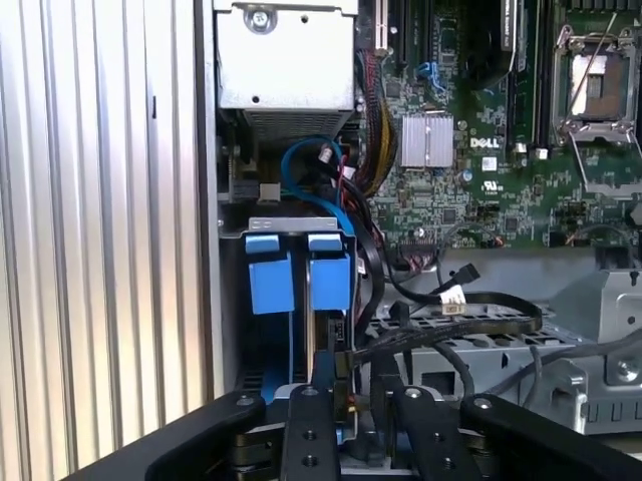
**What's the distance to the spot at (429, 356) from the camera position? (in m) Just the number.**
0.272

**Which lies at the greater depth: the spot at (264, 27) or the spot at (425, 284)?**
spot at (425, 284)

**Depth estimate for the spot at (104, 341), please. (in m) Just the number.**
0.346

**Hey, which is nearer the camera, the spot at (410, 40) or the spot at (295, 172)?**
spot at (295, 172)

